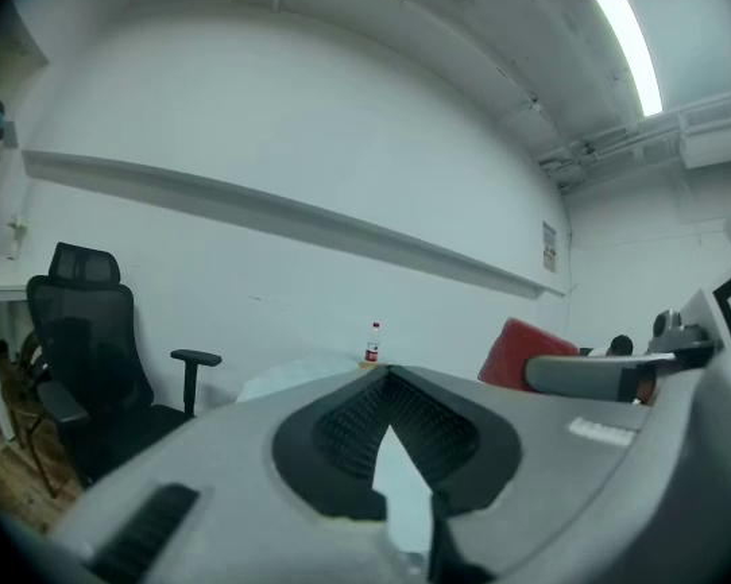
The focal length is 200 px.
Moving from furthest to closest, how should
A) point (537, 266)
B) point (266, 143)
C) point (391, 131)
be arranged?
point (537, 266)
point (391, 131)
point (266, 143)

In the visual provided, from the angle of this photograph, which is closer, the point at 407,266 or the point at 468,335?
the point at 407,266

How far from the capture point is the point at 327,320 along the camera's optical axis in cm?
117.1

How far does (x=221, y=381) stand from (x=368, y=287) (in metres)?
1.008

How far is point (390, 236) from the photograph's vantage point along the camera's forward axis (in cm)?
126.8

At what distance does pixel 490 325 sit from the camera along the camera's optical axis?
67.65 inches

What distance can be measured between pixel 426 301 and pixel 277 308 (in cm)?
98.8

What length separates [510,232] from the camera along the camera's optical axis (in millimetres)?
1574

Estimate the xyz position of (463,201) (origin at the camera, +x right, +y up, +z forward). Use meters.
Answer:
(0.733, 0.674, 1.334)

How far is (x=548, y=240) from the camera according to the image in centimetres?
194.5

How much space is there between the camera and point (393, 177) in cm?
112.0

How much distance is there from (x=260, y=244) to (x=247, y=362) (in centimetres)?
64.0

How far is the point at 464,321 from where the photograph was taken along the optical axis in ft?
5.193

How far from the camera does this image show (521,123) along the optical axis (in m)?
1.415

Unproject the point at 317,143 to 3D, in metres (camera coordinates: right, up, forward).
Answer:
(-0.279, 0.813, 0.947)

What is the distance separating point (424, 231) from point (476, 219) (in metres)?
0.558

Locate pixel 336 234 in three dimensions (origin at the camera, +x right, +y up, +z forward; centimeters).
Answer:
(-17.7, 34.5, 118.2)

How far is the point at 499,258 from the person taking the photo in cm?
151.0

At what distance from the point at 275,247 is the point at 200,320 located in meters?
0.568

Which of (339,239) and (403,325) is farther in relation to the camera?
(403,325)

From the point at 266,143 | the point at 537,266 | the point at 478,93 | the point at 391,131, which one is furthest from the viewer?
the point at 537,266

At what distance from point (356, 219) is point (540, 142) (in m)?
2.595
